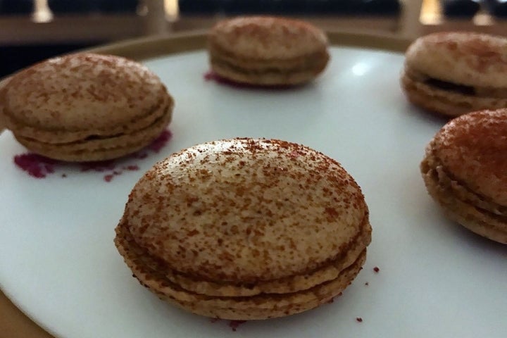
Measure longest side of the macaron at (246, 229). Answer in cm. Digits only.
=> 4.5
